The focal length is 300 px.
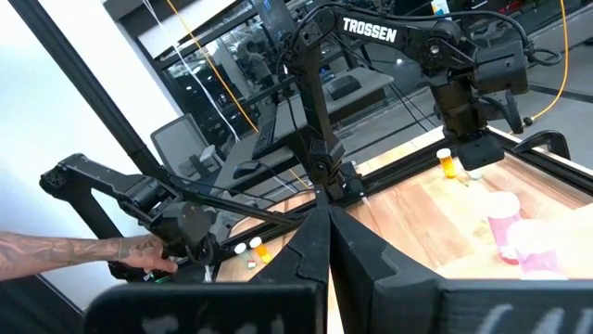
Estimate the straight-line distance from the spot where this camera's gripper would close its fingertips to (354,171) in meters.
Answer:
0.726

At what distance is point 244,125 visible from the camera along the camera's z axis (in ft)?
11.970

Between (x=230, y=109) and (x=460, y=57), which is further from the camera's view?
(x=230, y=109)

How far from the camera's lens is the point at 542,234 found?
204 mm

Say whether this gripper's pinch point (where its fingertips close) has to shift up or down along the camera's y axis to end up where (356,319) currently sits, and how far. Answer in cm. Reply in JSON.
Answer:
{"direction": "down", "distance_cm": 1.8}

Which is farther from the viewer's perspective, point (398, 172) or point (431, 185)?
point (398, 172)

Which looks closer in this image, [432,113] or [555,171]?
[555,171]

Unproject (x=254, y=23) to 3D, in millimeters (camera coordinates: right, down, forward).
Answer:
(-547, -1624, 3398)

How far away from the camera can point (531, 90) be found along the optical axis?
8.157 feet

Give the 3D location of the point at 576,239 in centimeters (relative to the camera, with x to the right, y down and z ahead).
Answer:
(23.2, 6.2, 25.2)

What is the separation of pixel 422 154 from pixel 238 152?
90.6 cm

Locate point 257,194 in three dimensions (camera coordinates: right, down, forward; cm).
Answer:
(-16.6, 10.1, 110.4)

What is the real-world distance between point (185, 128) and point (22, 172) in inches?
48.93

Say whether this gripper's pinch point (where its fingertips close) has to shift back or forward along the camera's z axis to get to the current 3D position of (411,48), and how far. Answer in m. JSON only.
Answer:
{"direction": "forward", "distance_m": 0.381}

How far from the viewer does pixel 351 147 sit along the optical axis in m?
3.226

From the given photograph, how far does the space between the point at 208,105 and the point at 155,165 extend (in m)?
3.171

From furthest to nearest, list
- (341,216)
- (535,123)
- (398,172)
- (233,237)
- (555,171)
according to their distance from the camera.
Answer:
(535,123) → (233,237) → (398,172) → (555,171) → (341,216)

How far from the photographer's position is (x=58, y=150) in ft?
8.271

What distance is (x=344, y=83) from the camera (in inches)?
45.01

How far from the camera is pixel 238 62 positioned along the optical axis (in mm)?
3549

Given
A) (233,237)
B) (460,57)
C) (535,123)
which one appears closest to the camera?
(460,57)

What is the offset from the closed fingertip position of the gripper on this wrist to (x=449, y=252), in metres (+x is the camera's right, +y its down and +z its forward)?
(0.227, 0.120, 0.373)

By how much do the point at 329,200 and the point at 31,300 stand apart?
2585 mm

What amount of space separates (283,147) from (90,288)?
261.8 cm

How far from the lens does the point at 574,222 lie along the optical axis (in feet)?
0.870

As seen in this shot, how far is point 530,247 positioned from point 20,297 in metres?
2.970

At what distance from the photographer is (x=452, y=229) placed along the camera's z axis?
1.704 feet
